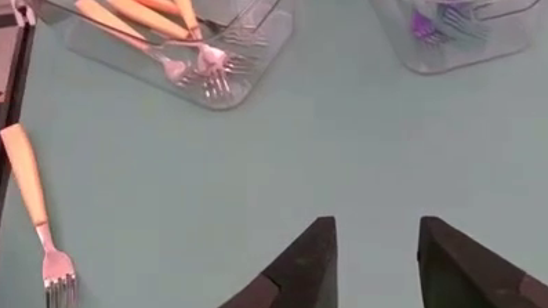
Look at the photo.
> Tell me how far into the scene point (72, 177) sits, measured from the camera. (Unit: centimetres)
Maybe 43.5 centimetres.
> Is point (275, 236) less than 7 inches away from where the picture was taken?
nope
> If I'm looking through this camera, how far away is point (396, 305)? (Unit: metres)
0.339 metres.
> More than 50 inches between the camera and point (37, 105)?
nope
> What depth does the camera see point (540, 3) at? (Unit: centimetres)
Point (540, 3) sits about 47.5 centimetres away.
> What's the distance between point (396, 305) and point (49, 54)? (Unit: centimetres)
Estimated: 44.2 centimetres.
